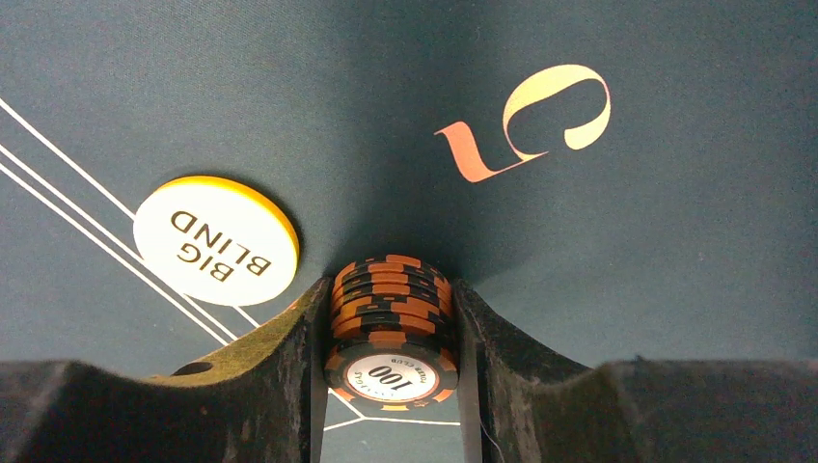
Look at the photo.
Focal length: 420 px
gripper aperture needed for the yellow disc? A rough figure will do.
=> The breadth of the yellow disc is about 5 cm.
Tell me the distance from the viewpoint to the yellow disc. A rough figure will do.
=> The camera depth at the yellow disc is 13 cm.
